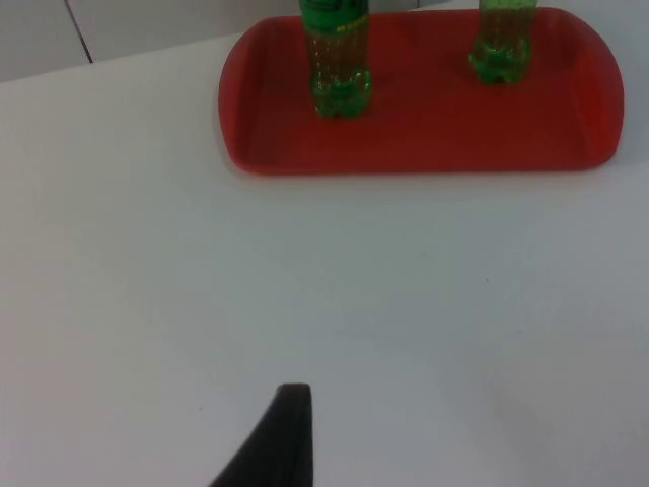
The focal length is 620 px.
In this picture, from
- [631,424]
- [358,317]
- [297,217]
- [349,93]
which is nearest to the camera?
[631,424]

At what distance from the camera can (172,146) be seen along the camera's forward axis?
612 mm

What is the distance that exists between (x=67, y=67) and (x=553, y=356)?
593mm

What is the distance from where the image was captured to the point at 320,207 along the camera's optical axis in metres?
0.546

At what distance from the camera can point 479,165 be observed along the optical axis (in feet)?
1.830

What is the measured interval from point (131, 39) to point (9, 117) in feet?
0.509

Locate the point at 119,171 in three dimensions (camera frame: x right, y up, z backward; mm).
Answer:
(-198, 79, -593)

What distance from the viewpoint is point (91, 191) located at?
22.77 inches

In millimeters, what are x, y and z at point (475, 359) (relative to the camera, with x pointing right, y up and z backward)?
(104, -74, -440)

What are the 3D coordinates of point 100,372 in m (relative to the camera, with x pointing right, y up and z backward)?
(-0.165, -0.086, -0.455)

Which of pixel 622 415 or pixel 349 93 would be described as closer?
pixel 622 415

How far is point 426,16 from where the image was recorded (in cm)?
70.2

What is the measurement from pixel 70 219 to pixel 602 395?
1.484ft

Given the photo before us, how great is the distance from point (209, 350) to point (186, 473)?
0.296 ft

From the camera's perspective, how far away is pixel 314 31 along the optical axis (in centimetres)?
54.4

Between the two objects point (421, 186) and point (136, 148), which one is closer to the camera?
point (421, 186)

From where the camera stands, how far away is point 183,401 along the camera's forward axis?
436mm

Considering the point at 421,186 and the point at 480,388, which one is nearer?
the point at 480,388

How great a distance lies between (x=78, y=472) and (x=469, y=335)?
0.922 ft

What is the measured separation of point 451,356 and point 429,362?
1.7 cm

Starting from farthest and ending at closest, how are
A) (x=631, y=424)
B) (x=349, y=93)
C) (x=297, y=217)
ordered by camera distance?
(x=349, y=93) > (x=297, y=217) > (x=631, y=424)

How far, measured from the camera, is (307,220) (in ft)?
1.760

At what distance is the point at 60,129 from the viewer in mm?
641
